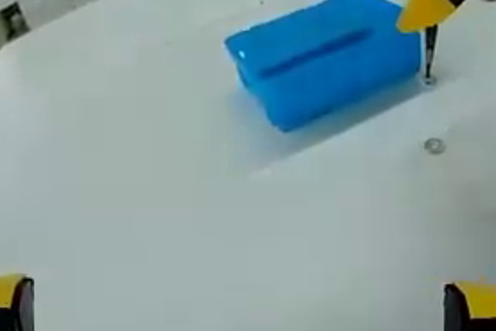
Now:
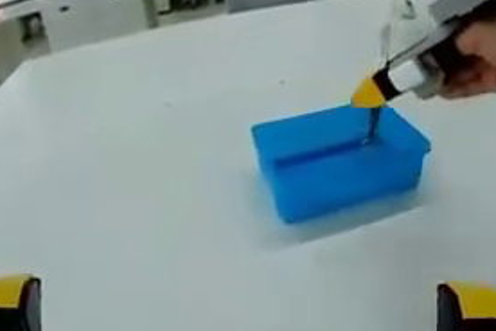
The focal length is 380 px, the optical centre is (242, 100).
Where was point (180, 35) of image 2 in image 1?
out of view
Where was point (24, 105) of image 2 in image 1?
[5, 83]
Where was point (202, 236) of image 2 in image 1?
[189, 163]
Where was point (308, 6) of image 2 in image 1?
out of view
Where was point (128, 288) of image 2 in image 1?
[113, 234]
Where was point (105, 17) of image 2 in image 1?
out of view
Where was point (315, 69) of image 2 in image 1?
out of view
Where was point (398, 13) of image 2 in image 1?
out of view
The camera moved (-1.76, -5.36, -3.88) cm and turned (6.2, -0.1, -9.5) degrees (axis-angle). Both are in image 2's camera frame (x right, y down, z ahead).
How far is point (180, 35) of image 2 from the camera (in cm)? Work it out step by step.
In image 1: out of view, so can't triangulate
Estimated depth ≈ 103.0 cm
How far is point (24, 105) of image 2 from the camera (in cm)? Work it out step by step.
In image 1: (5, 83)
Lens distortion: too large to triangulate
Estimated depth ≈ 74.4 cm
